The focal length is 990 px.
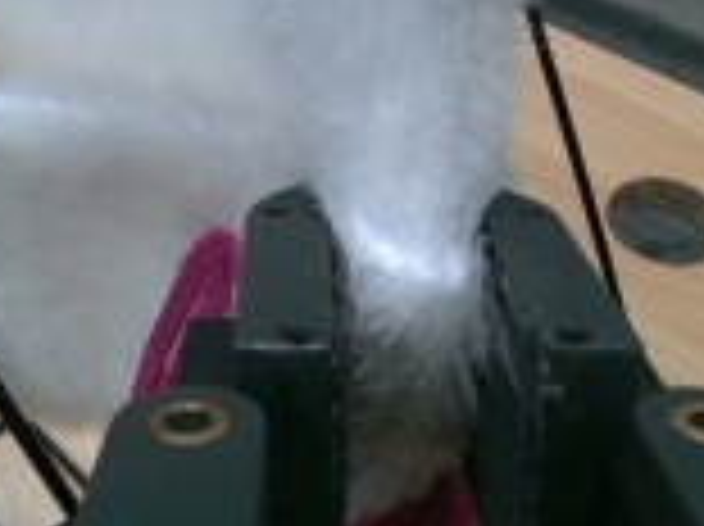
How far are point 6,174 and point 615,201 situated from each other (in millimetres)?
317

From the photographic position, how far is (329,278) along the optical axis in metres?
0.092

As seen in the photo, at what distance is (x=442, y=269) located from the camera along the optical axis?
0.353ft

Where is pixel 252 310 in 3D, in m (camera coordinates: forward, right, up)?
(0.084, -0.009, -0.004)

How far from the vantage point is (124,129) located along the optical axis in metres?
0.142

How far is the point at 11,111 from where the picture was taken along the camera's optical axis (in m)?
0.149

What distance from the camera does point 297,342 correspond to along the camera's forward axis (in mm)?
81

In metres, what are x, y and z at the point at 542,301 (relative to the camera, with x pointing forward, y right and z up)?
(0.086, 0.016, -0.003)

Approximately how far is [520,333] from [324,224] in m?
0.030

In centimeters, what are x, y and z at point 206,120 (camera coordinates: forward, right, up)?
(13.6, -2.0, 2.0)

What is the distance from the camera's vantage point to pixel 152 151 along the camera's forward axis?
0.464 ft

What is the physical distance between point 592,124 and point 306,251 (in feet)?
1.249

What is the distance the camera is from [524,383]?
8.5cm

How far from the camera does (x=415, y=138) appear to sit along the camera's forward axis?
0.102 meters

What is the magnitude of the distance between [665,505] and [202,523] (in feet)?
0.101

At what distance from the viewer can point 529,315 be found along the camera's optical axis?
0.085 m

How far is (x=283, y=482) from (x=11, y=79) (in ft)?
0.320

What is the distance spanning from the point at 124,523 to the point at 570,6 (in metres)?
1.496
